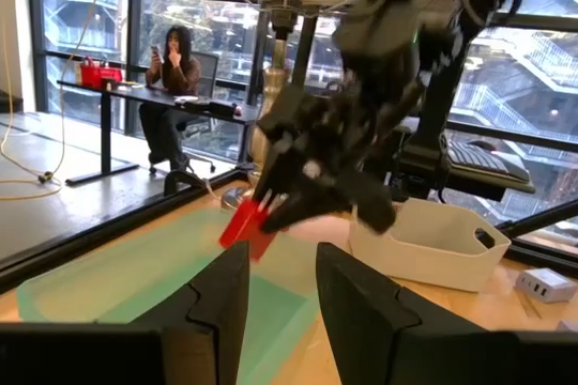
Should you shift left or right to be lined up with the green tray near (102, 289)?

left

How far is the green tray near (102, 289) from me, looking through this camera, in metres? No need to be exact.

0.36 m

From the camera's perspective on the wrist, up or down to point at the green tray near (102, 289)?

down

